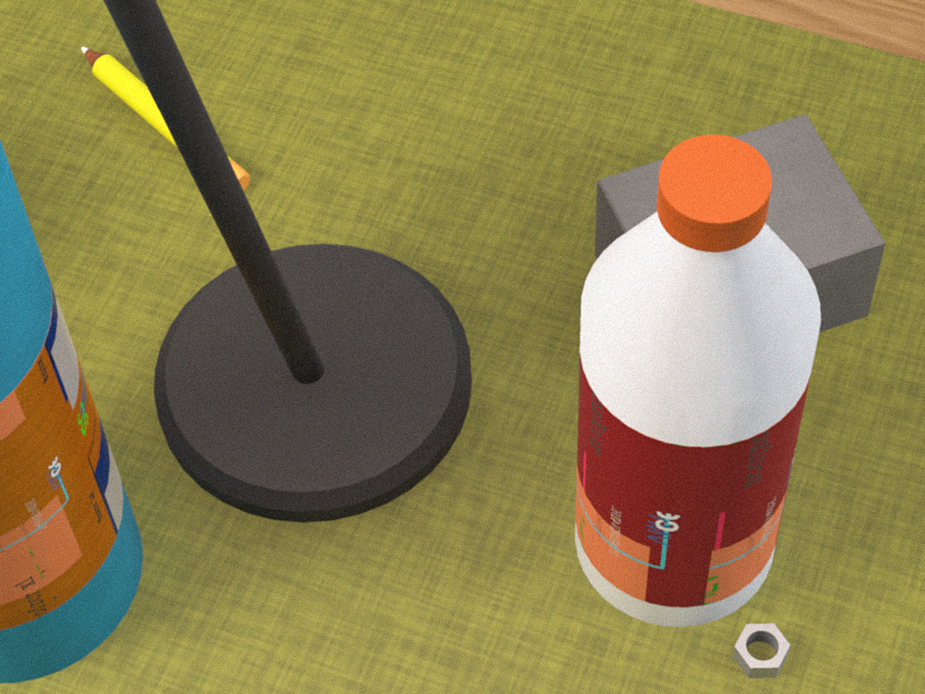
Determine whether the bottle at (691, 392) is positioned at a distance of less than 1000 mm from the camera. Yes.
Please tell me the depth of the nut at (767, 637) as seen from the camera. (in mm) About 671 mm.
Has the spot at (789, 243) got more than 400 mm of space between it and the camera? Yes.
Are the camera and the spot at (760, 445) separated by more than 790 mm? No.
